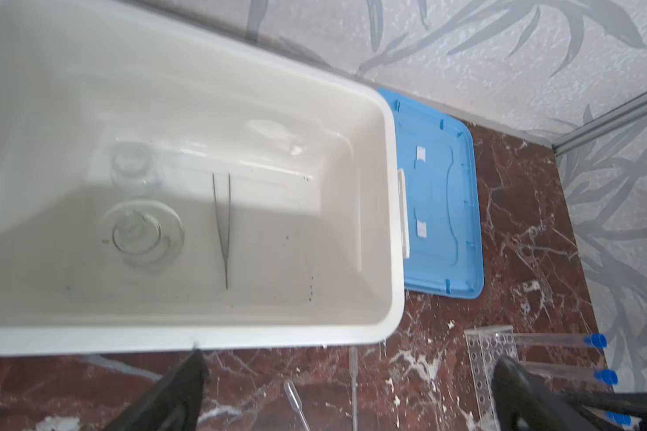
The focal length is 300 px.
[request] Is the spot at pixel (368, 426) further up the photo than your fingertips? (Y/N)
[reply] N
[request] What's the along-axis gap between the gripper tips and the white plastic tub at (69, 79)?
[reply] 23 cm
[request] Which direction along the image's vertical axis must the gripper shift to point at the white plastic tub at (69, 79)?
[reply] Up
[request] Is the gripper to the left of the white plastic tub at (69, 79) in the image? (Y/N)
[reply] N
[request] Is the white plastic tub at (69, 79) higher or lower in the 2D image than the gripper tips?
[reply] Higher
